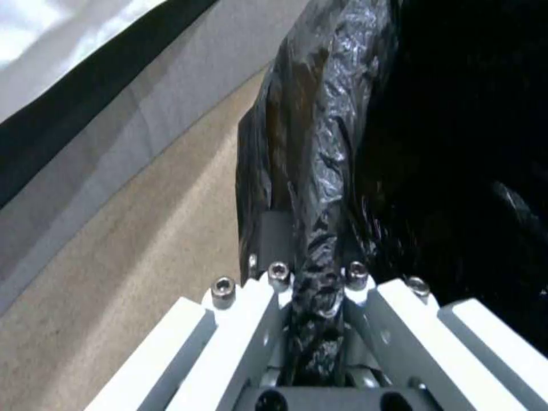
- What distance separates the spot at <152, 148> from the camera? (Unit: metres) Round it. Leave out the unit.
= 0.57
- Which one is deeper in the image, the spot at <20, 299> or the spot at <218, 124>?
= spot at <218, 124>
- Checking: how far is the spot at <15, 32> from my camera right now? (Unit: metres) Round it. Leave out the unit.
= 0.23
